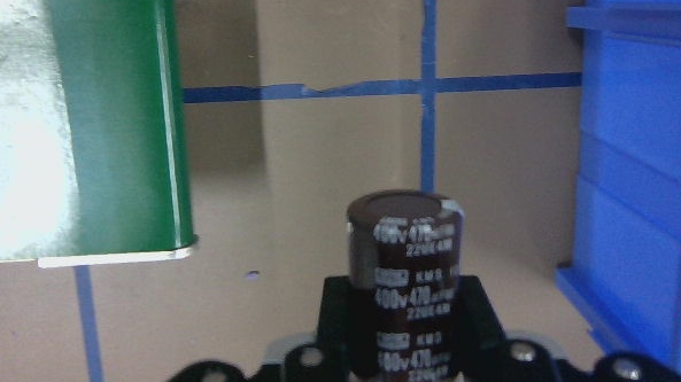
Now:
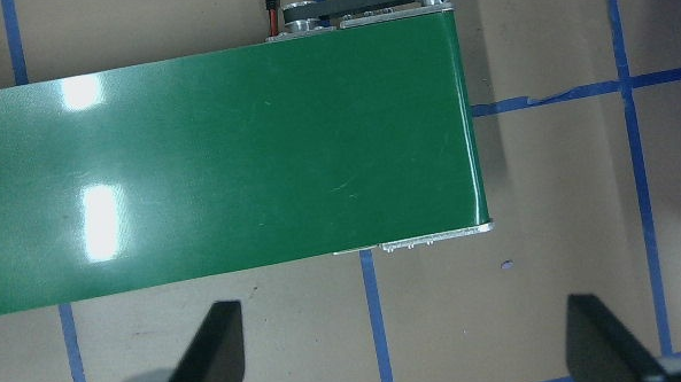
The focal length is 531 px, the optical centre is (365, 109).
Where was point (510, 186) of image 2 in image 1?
[268, 189]
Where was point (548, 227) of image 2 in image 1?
[308, 241]
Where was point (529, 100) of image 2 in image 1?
[305, 89]
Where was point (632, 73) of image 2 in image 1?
[439, 75]
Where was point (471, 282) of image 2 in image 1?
[208, 290]
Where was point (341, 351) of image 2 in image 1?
[44, 347]
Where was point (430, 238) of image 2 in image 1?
[108, 257]
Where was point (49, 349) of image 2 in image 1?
out of view
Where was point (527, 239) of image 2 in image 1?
[282, 250]
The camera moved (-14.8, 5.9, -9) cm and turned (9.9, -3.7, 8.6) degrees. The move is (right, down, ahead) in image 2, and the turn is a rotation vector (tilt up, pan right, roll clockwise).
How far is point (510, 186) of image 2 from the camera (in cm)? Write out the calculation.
Match in image 1: (268, 189)
Lens distortion: small
Without the rotation = (268, 189) rotated by (-9.9, 3.7, -8.6) degrees = (320, 297)
Disparity in x = 320 - 510 = -190 px
Pixels from centre = 320 - 365 = -45 px
Depth = (focal length × move right - pixels from centre × move ahead) / disparity = (531 × (-14.8) - (-45) × (-9)) / (-190) = (-7858.8 - 405) / (-190) = -8263.8 / (-190) = 43.5 cm
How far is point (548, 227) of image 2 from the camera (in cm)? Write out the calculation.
Match in image 1: (308, 241)
Lens distortion: small
Without the rotation = (308, 241) rotated by (-9.9, 3.7, -8.6) degrees = (369, 348)
Disparity in x = 369 - 548 = -179 px
Pixels from centre = 369 - 365 = 4 px
Depth = (focal length × move right - pixels from centre × move ahead) / disparity = (531 × (-14.8) - 4 × (-9)) / (-179) = (-7858.8 - (-36)) / (-179) = -7822.8 / (-179) = 43.7 cm
